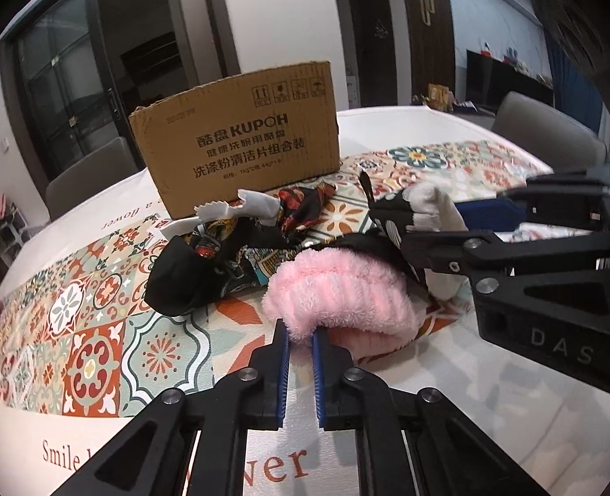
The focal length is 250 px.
What distance is pixel <199, 202> from the camera at?
Answer:
0.283m
Am I right that pixel <464, 252> is closer to the camera than pixel <223, 253>, or not?
Answer:
yes
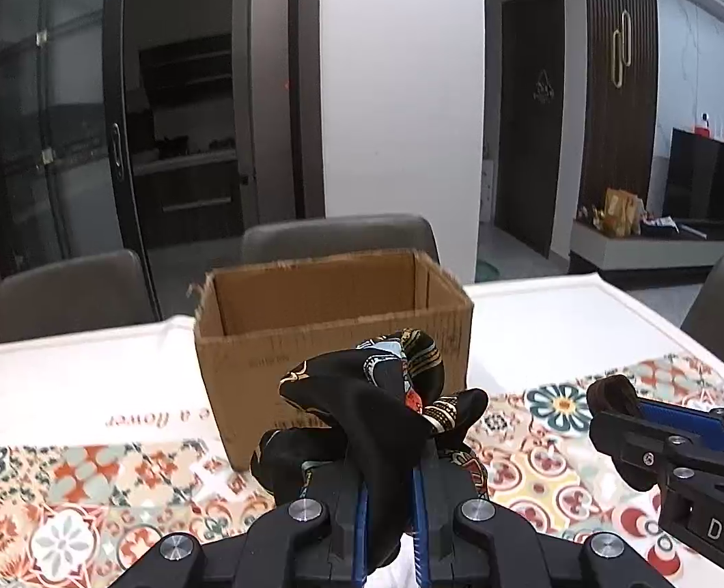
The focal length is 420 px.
What distance is pixel <184, 189> from the camera at?
Answer:
3.097m
Am I right that pixel <649, 95> is closer to the camera than pixel <239, 73>, or not?
Answer:
no
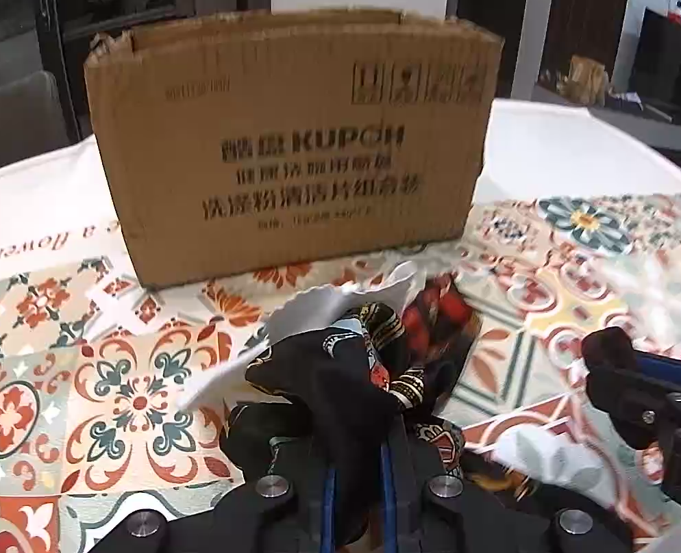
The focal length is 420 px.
What distance is pixel <364, 225> from the camera at?
Answer:
0.267m
Am I right that pixel <645, 36> is closer to the camera than pixel <48, 524>, or not?
Answer:
no
